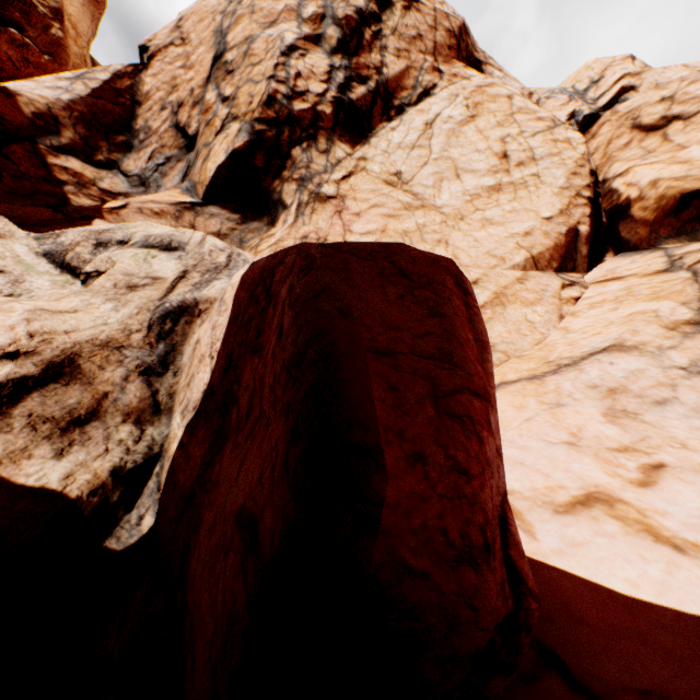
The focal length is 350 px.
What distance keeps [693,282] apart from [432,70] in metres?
15.2

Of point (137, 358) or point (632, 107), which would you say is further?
point (632, 107)

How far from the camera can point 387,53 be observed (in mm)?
16578

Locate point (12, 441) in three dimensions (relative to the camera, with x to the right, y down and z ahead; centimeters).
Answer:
(-324, 88, 336)

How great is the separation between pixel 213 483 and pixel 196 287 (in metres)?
3.26

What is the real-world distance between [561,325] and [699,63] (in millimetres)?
20093

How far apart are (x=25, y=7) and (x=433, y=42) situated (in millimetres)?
42321

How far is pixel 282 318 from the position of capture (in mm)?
2109

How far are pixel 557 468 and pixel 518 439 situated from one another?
819mm

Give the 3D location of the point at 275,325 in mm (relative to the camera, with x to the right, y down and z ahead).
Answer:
(-485, -159, 2264)

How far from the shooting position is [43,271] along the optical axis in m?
7.11

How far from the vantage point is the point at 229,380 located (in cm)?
305

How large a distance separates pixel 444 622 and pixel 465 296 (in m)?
1.94

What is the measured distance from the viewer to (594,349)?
25.0 feet

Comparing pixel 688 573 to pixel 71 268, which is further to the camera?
pixel 71 268

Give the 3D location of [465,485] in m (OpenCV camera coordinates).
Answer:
(0.52, 0.61, 1.58)

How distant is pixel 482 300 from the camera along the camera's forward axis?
32.9 feet

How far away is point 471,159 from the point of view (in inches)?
584

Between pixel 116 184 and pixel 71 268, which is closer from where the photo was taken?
pixel 71 268

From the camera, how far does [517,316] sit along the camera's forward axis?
9.71 m

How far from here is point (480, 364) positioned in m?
2.09

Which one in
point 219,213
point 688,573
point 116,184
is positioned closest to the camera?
point 688,573

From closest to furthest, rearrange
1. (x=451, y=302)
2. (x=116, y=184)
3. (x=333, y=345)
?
(x=333, y=345)
(x=451, y=302)
(x=116, y=184)
